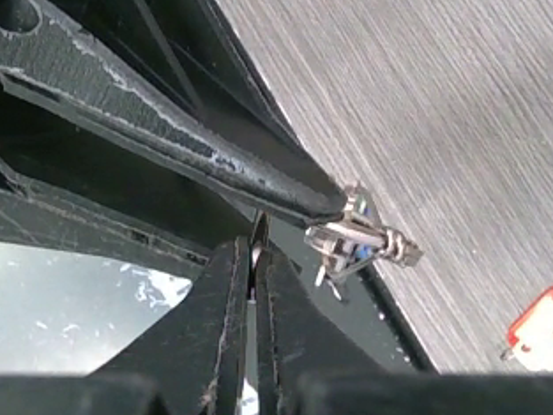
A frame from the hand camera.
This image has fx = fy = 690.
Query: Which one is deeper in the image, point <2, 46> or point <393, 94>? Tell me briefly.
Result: Point <393, 94> is the more distant one.
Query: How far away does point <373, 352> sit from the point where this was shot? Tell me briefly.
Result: That's 17.5 inches.
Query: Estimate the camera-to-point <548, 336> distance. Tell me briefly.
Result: That's 16.1 inches.
